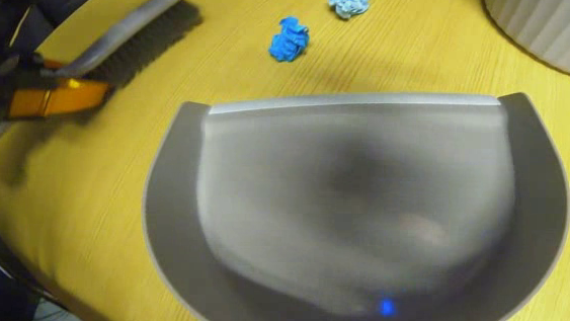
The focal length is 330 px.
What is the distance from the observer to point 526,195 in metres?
0.124

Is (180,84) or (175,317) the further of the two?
(180,84)

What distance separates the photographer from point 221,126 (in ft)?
0.626

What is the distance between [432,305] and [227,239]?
10.8 centimetres

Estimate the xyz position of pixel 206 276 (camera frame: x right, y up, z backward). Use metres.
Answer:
(-0.039, -0.059, -0.138)

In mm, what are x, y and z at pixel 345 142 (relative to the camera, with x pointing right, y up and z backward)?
(32, 11, -169)

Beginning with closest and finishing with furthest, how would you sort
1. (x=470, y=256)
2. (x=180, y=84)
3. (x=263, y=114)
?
(x=470, y=256), (x=263, y=114), (x=180, y=84)

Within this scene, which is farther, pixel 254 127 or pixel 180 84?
pixel 180 84

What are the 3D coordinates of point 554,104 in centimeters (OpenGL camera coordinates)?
(21.9, 6.3, -19.8)

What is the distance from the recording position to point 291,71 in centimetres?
25.4

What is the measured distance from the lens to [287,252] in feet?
0.504

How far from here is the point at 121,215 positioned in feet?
0.760

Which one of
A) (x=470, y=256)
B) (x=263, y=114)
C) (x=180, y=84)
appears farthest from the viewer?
(x=180, y=84)

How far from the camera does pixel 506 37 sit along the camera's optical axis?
237mm

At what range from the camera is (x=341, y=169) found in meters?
0.165

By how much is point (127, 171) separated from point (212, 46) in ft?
0.493

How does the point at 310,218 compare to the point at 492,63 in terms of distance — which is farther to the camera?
the point at 492,63

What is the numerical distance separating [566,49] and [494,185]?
18.5 centimetres

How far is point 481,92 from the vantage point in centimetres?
21.6

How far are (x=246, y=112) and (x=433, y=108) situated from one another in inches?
4.14

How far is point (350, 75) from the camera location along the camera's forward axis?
242 millimetres

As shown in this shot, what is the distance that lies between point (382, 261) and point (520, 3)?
260 mm

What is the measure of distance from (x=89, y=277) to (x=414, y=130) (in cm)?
26.7
